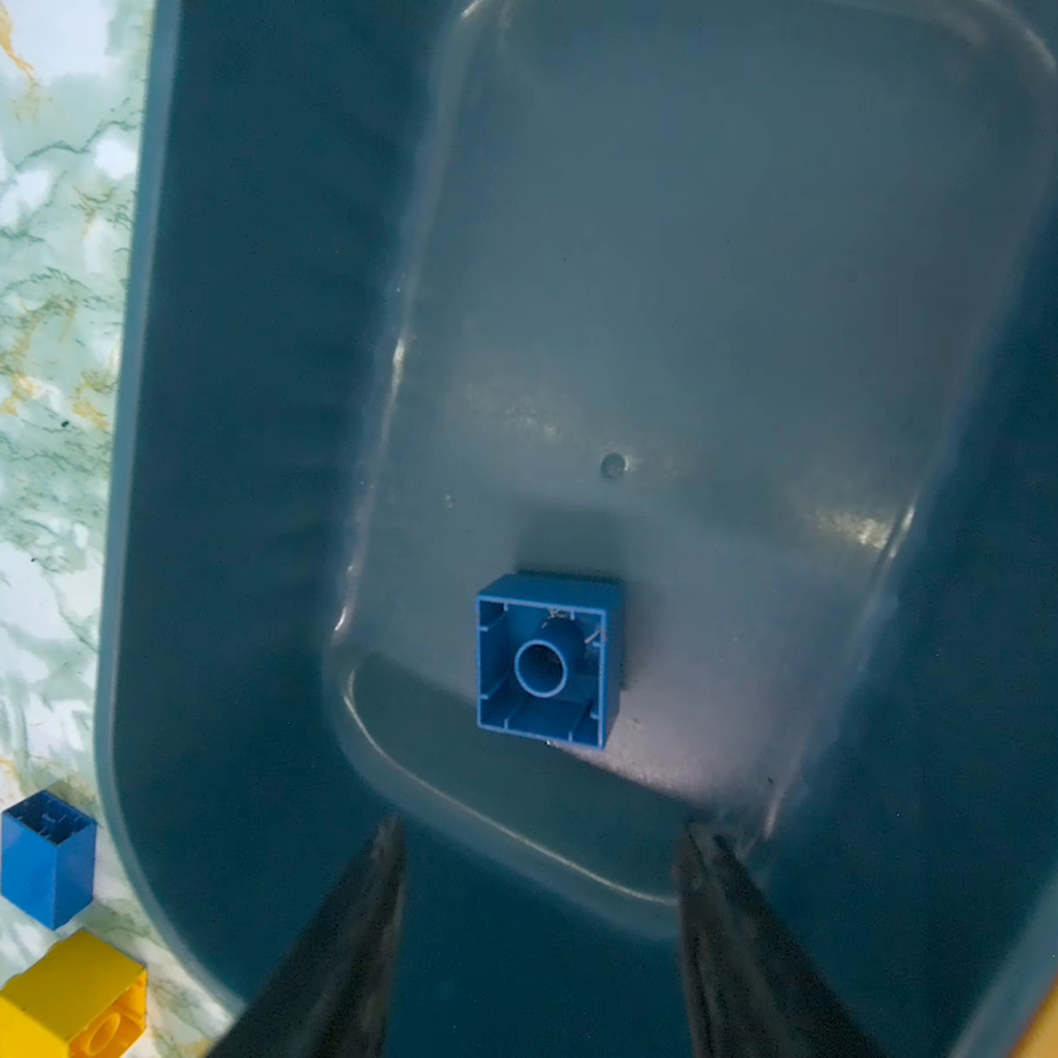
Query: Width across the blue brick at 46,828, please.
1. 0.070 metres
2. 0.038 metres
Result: 2.
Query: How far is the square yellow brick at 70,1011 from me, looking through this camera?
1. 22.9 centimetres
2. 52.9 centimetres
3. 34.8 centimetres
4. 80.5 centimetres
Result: 1.
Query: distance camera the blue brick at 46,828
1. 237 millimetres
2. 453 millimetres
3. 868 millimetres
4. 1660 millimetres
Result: 1.
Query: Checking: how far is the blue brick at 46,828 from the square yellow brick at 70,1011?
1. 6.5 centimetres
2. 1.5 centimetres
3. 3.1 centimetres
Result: 1.
